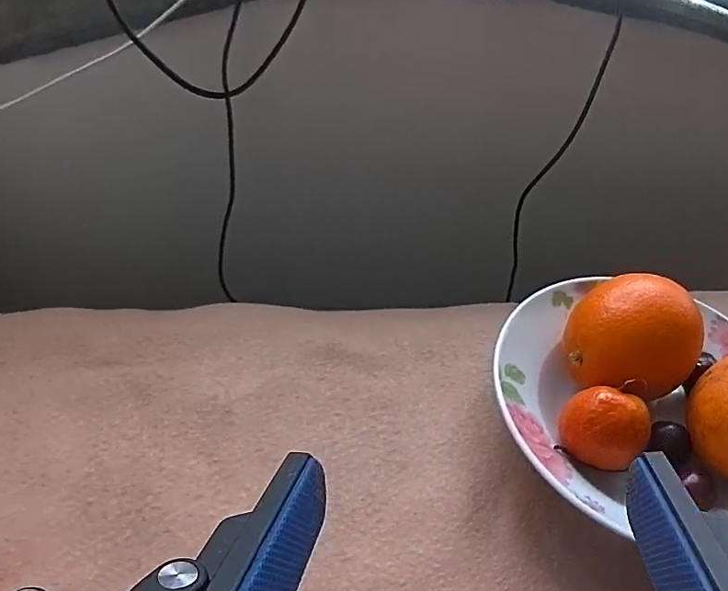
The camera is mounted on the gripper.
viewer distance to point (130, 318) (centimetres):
29
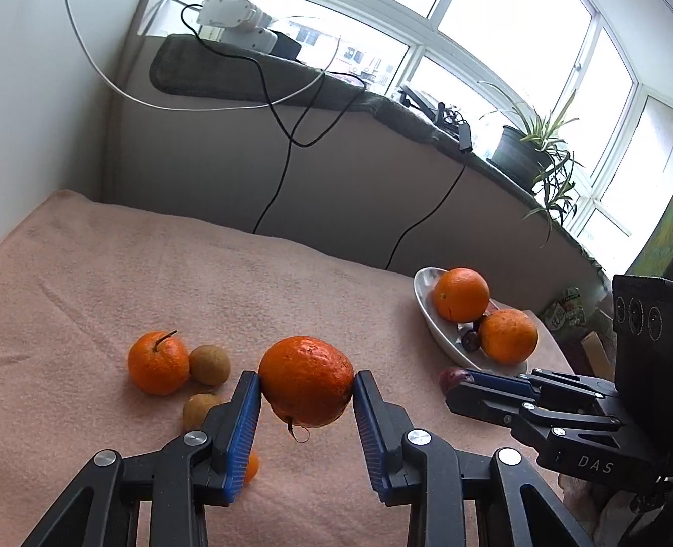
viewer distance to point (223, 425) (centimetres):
8
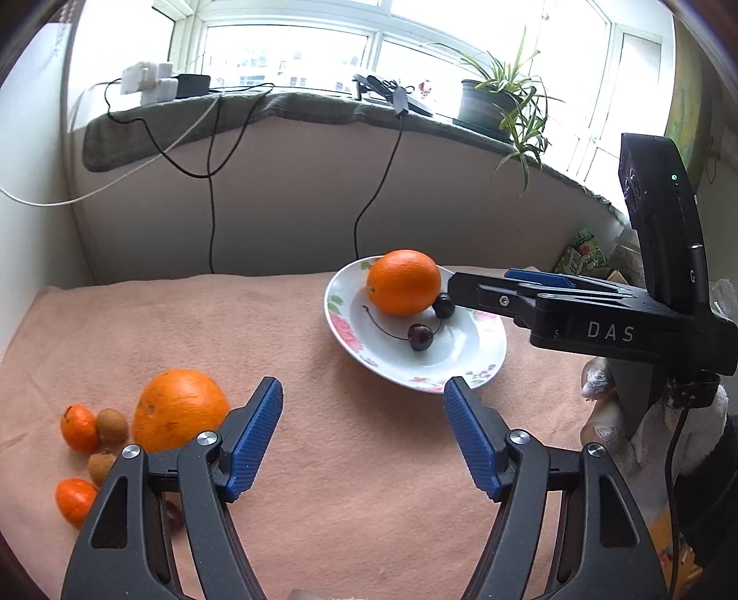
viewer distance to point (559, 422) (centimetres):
22
